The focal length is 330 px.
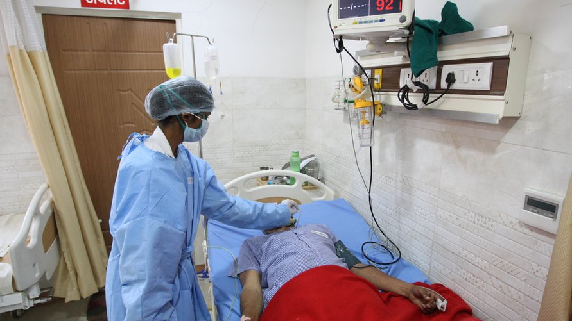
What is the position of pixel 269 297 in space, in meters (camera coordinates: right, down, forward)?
(-0.07, 0.63, 1.50)

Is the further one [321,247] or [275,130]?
[275,130]

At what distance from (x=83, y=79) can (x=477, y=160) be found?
9.08ft

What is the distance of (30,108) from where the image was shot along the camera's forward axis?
2230 mm

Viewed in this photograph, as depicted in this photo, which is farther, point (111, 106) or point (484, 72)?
point (111, 106)

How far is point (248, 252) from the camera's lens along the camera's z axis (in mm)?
1782

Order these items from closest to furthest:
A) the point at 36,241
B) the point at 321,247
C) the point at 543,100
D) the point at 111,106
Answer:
the point at 543,100 < the point at 321,247 < the point at 36,241 < the point at 111,106

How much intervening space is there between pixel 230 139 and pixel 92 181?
120cm

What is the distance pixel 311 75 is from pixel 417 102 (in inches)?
59.8

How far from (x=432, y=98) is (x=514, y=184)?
48 centimetres

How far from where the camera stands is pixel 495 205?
131 centimetres

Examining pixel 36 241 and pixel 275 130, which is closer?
pixel 36 241

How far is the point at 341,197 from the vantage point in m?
2.53

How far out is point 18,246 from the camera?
181 cm

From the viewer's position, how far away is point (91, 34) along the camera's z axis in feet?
8.37

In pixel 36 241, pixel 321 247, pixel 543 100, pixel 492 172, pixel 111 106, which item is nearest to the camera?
pixel 543 100

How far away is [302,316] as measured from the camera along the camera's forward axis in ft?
4.15

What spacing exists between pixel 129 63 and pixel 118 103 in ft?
1.09

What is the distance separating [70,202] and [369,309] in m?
2.21

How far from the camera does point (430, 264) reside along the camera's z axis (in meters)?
1.66

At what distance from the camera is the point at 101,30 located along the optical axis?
2.56 meters

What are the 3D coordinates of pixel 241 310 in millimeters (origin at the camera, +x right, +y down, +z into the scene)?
(-196, 667, 1452)

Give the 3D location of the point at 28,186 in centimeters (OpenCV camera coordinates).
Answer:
(-199, 20, 257)
